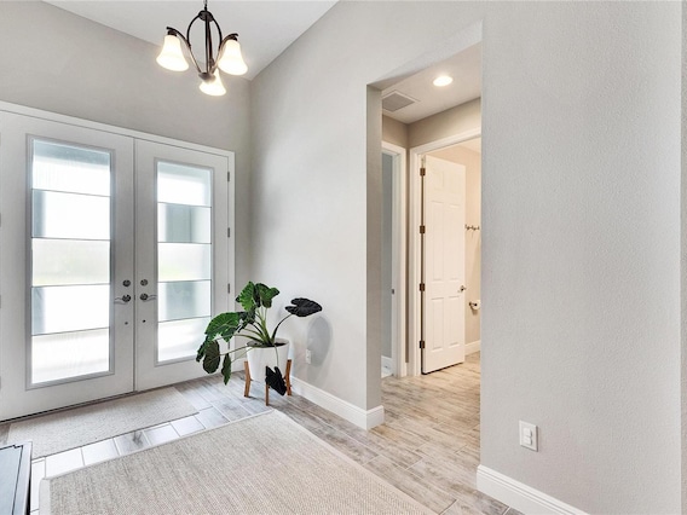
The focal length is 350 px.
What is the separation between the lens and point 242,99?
382 centimetres

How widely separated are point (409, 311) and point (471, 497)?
2.05m

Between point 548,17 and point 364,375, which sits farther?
point 364,375

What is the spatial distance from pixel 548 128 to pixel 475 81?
67.5 inches

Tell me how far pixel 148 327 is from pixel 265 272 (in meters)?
1.18

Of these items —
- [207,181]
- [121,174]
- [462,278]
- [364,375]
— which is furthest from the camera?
[462,278]

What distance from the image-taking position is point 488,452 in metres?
1.84

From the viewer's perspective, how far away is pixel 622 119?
1.43m

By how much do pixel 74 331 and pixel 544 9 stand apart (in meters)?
3.78

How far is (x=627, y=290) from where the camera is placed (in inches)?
56.0

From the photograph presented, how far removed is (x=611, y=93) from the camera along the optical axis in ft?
4.77

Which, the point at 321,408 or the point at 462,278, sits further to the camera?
the point at 462,278

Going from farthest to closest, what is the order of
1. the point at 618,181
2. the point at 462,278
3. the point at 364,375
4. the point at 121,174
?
the point at 462,278, the point at 121,174, the point at 364,375, the point at 618,181

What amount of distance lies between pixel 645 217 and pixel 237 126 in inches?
141

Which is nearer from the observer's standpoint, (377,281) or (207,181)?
(377,281)

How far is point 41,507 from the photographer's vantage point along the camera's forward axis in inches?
65.2

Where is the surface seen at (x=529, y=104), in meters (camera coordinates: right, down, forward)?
(0.89, -0.74, 1.70)

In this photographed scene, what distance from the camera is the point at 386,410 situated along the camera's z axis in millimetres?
2839

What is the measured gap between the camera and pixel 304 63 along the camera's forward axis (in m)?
3.10

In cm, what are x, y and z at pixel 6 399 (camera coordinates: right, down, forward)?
(-249, 105, 252)

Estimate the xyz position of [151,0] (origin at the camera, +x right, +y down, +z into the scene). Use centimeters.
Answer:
(-151, -202, 271)

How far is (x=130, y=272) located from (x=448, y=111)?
3404mm

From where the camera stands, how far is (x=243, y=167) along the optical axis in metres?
3.82
